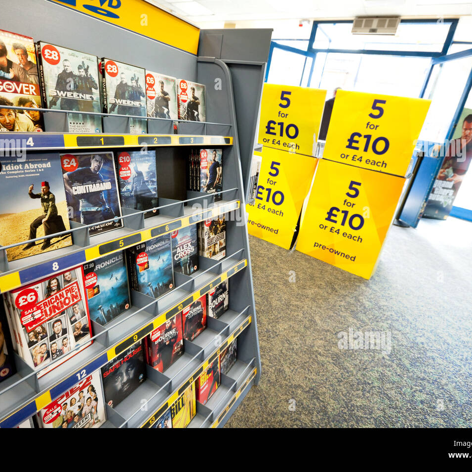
### The yellow promotional sign at 347,216 is how far from the camera (feet)? Round it. Leave out the unit.
7

### Depth to pixel 278,149, please. In feet, please. Round it. Leave out the unit.
7

### From the camera, how far is pixel 203,110 (feet)? Round it. Leave out the unit.
4

### Quick one: pixel 22,6 nearer the lens than pixel 289,194? True or false?
True.

### what's the real distance pixel 289,194 to pixel 203,110
In feet, please. Round it. Leave out the unit.
4

